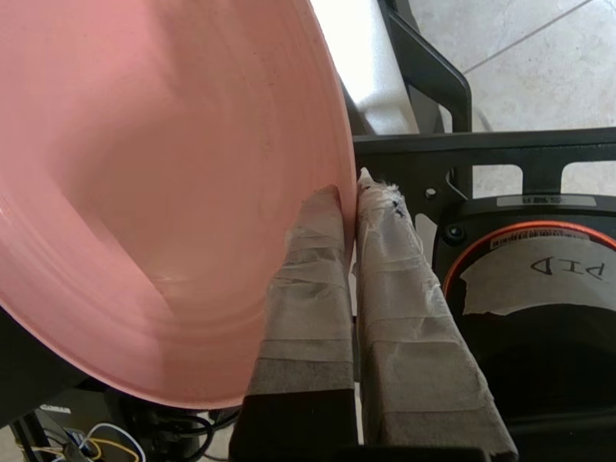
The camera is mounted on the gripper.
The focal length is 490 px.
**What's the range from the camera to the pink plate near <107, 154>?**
203 mm

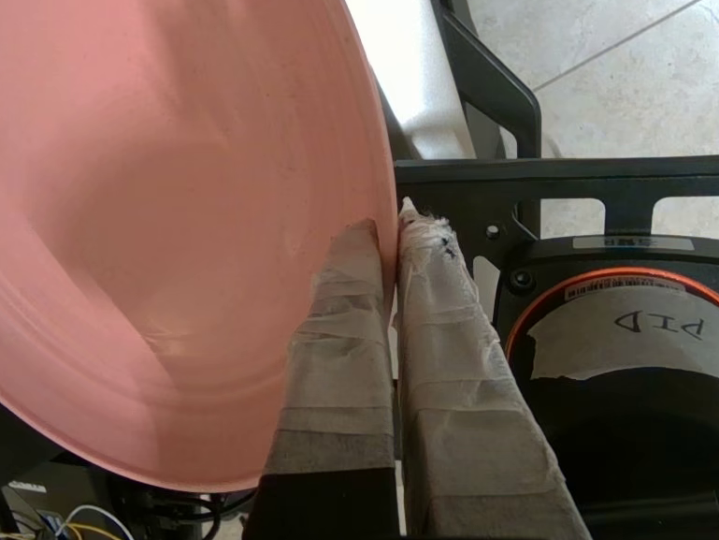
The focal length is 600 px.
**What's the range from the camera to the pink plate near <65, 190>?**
206 mm

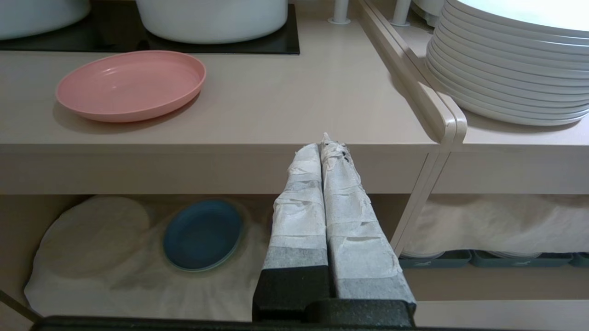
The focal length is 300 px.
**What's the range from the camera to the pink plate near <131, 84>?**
437 mm

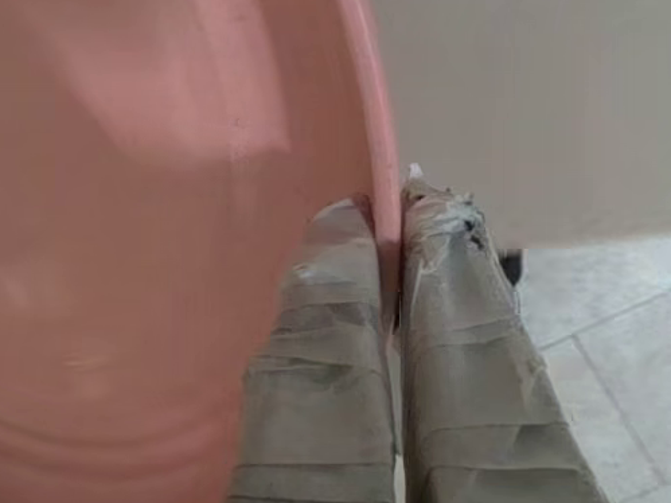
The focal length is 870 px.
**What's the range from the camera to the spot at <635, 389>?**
1328 mm

